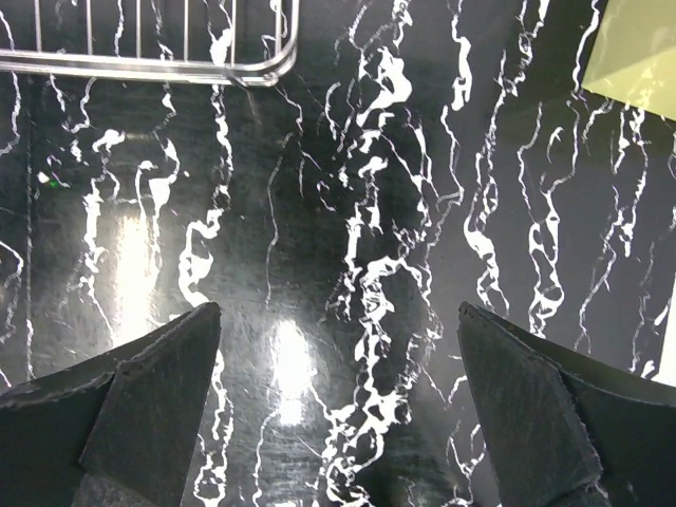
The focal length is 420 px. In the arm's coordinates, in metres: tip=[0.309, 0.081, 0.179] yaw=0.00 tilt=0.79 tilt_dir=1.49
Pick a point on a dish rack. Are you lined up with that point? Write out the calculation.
Dish rack: at (264, 73)
Spot straight below the gripper: (321, 265)
Gap right in the picture ≈ -0.040 m
Gap up in the picture ≈ 0.139 m
Picture right, in the arm's axes = (cos(yaw), sin(yaw)) = (cos(0.00), sin(0.00)) = (1.000, 0.000)
Picture up, in the arm's axes = (-sin(yaw), cos(yaw)) = (0.000, 1.000)
Move = gap right × picture right + gap up × picture up = -0.040 × (1.000, 0.000) + 0.139 × (0.000, 1.000) = (-0.040, 0.139) m
Goal = tip + move = (0.309, 0.081) + (-0.040, 0.139) = (0.269, 0.220) m
Distance to move = √((-0.040)² + 0.139²) = 0.145 m
Lined up (within 0.02 m)? 0.145 ≥ 0.02, so no
